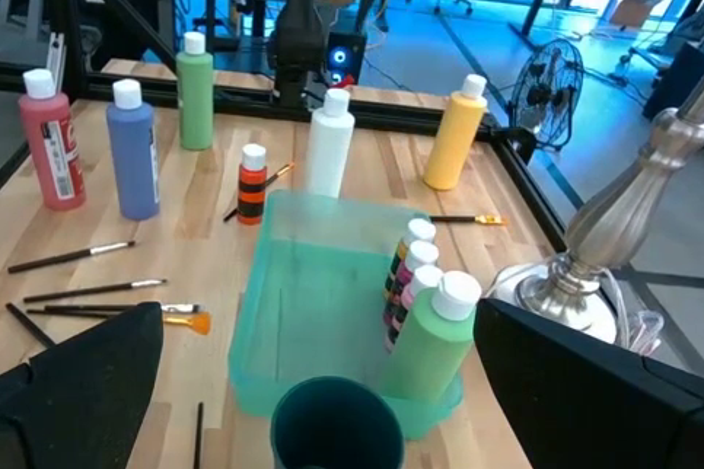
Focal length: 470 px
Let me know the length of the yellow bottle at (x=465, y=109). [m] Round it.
about 0.17 meters
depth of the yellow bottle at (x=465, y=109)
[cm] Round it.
about 62 centimeters
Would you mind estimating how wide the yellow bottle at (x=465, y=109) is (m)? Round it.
about 0.05 meters
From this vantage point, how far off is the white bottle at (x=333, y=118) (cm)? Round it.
about 54 centimeters
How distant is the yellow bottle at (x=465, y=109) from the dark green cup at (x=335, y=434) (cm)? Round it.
about 47 centimeters
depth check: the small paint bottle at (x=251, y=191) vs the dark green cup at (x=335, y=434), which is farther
the small paint bottle
